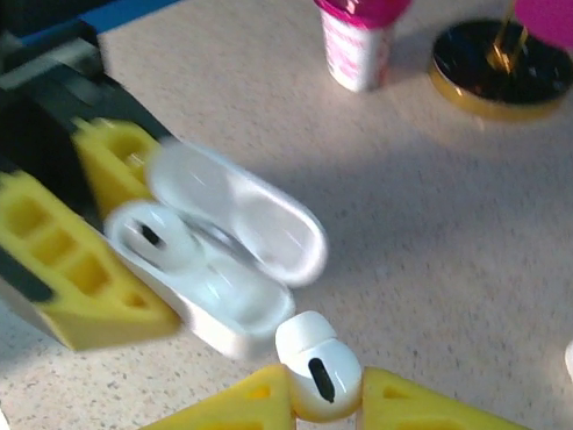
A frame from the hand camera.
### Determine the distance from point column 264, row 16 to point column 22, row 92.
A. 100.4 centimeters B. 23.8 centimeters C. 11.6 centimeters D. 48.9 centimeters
D

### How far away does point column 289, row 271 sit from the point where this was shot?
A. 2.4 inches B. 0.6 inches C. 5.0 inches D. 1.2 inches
C

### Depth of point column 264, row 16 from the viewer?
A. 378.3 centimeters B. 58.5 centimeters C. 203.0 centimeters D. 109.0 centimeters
B

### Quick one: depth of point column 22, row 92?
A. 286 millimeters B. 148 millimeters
B

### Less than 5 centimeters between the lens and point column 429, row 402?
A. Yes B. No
B

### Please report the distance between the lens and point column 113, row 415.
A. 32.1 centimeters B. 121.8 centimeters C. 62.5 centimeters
A

